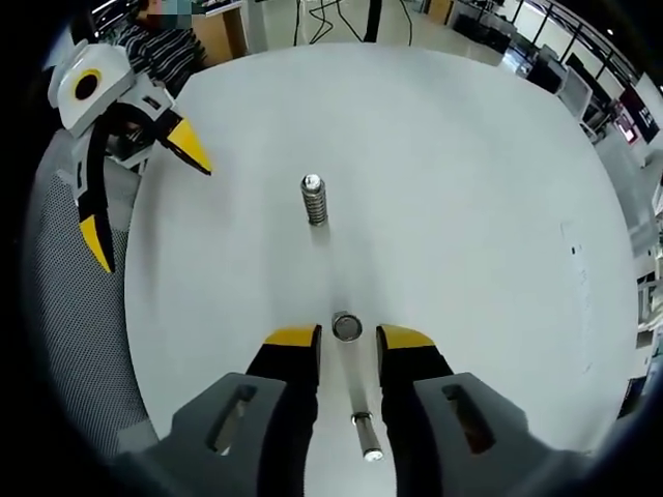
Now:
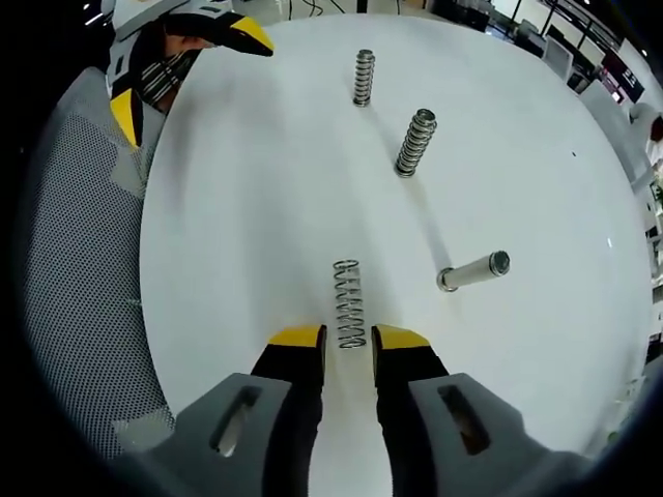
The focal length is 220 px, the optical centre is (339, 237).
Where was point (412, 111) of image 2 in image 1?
[381, 223]
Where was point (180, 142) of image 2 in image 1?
[150, 224]
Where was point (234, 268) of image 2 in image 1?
[197, 376]
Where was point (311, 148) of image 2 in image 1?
[257, 278]
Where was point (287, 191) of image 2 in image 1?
[233, 324]
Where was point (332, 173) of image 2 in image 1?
[272, 314]
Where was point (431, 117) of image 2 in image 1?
[354, 324]
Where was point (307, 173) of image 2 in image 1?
[250, 309]
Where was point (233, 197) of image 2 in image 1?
[192, 315]
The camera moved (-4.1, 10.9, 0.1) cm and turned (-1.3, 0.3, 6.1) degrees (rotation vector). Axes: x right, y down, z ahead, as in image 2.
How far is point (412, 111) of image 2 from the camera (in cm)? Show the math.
In image 1: (381, 223)
Lens distortion: too large to triangulate
Estimated depth ≈ 18.9 cm
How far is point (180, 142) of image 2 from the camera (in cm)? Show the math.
In image 1: (150, 224)
Lens distortion: too large to triangulate
Estimated depth ≈ 17.8 cm
